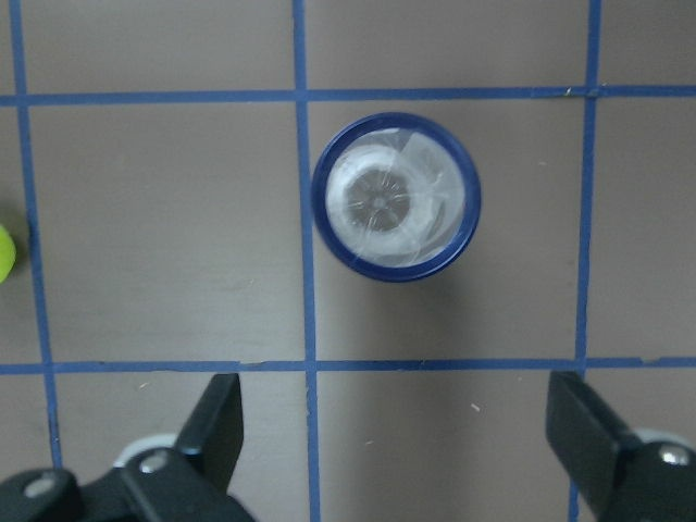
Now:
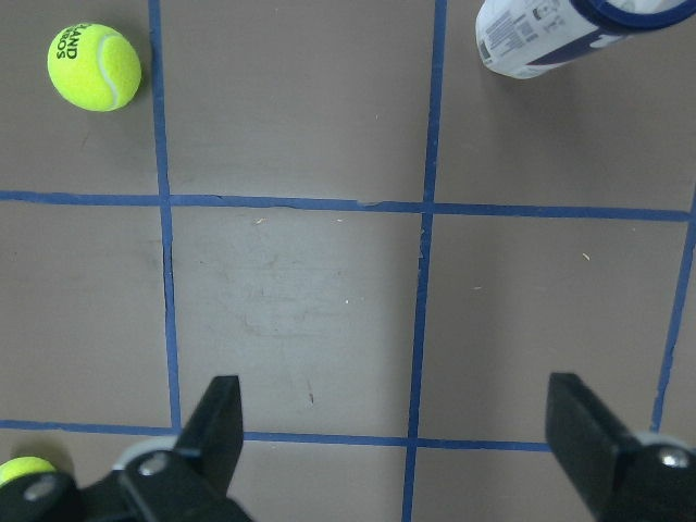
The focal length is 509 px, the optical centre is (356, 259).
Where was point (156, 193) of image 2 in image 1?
[38, 361]
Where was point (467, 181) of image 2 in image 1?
[347, 338]
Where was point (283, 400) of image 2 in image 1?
out of view
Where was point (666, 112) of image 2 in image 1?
[537, 265]
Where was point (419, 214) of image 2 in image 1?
[302, 372]
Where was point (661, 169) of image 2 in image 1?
[540, 318]
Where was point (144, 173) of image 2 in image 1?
[26, 343]
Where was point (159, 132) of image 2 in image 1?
[39, 303]
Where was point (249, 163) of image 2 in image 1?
[129, 330]
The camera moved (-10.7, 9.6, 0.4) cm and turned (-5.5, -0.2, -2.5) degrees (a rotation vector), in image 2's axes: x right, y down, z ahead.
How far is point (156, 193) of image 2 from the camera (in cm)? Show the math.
In image 1: (38, 361)
Lens distortion: small
With the camera's turn undone = (38, 361) rotated by (5.5, 0.2, 2.5) degrees = (42, 297)
Shift in x = 42 - 156 = -114 px
Pixels from centre = 42 - 356 = -314 px
Depth = (focal length * move right - pixels from centre * move ahead) / shift = (509 * (-10.7) - (-314) * 0.4) / (-114) = (-5446.3 - (-125.6)) / (-114) = -5320.7 / (-114) = 46.7 cm
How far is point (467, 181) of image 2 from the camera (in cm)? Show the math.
In image 1: (347, 338)
Lens distortion: small
With the camera's turn undone = (347, 338) rotated by (5.5, 0.2, 2.5) degrees = (347, 288)
Shift in x = 347 - 467 = -120 px
Pixels from centre = 347 - 356 = -9 px
Depth = (focal length * move right - pixels from centre * move ahead) / shift = (509 * (-10.7) - (-9) * 0.4) / (-120) = (-5446.3 - (-3.6)) / (-120) = -5442.7 / (-120) = 45.4 cm
